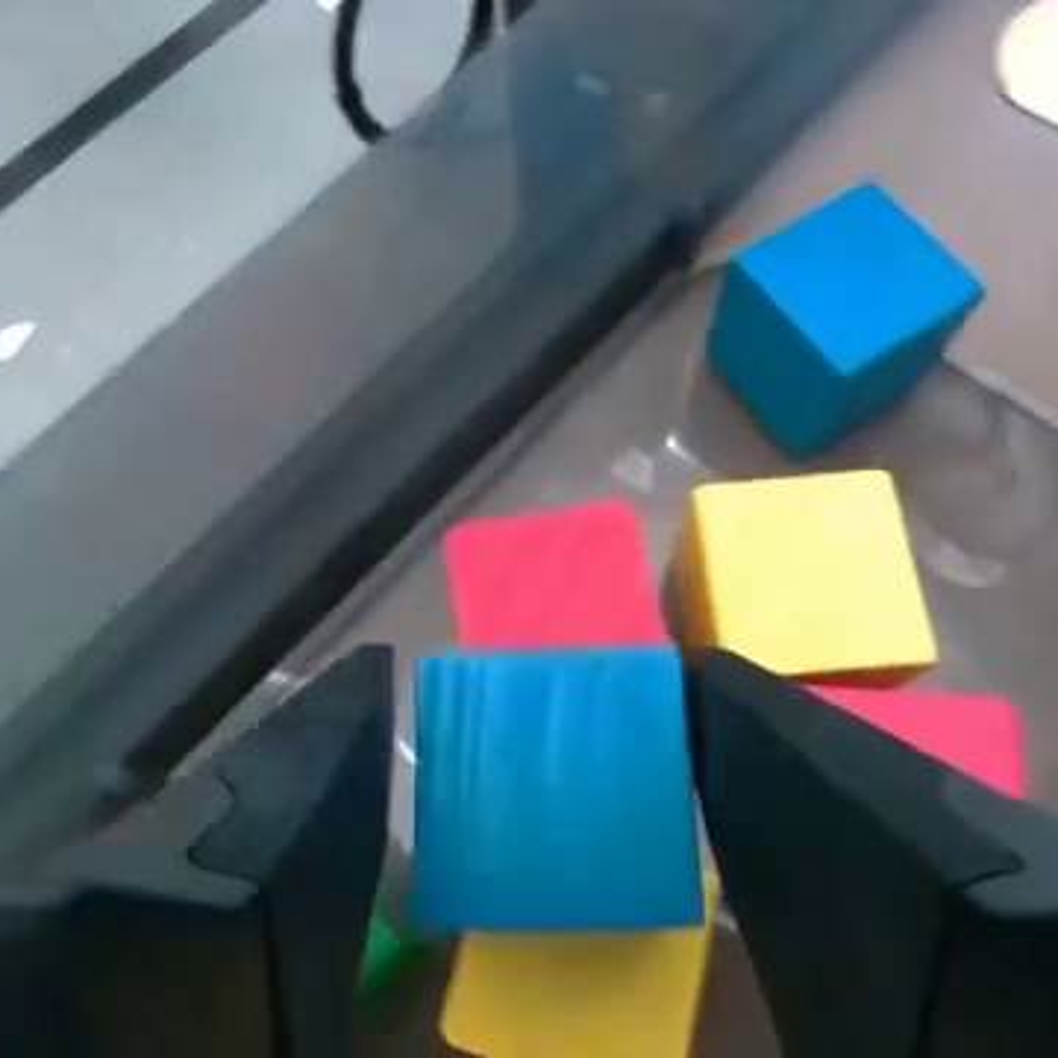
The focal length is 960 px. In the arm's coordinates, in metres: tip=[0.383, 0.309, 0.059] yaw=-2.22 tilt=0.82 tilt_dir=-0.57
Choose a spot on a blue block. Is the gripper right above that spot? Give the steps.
Blue block: pixel (553, 789)
Going straight down, the gripper lands at: (542, 704)
Error right in the image ≈ 0.001 m
Error up in the image ≈ -0.011 m
Image right, in the arm's axes = (cos(yaw), sin(yaw)) = (cos(-2.22), sin(-2.22)) = (-0.605, -0.797)
Image up, in the arm's axes = (-sin(yaw), cos(yaw)) = (0.797, -0.605)
Move = error right · image right + error up · image up = 0.001 · (-0.605, -0.797) + (-0.011) · (0.797, -0.605) = (-0.009, 0.006) m
New position = tip + move = (0.383, 0.309) + (-0.009, 0.006) = (0.374, 0.315) m
Distance to move = √((-0.009)² + 0.006²) = 0.011 m
Lined up (within 0.02 m)? 0.011 < 0.02, so yes
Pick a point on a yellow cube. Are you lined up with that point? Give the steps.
Yellow cube: pixel (794, 568)
Going straight down, the gripper lands at: (542, 704)
Error right in the image ≈ 0.037 m
Error up in the image ≈ 0.026 m
Image right, in the arm's axes = (cos(yaw), sin(yaw)) = (cos(-2.22), sin(-2.22)) = (-0.605, -0.797)
Image up, in the arm's axes = (-sin(yaw), cos(yaw)) = (0.797, -0.605)
Move = error right · image right + error up · image up = 0.037 · (-0.605, -0.797) + 0.026 · (0.797, -0.605) = (-0.002, -0.045) m
New position = tip + move = (0.383, 0.309) + (-0.002, -0.045) = (0.381, 0.264) m
Distance to move = √((-0.002)² + (-0.045)²) = 0.045 m
Lined up (within 0.02 m)? 0.045 ≥ 0.02, so no
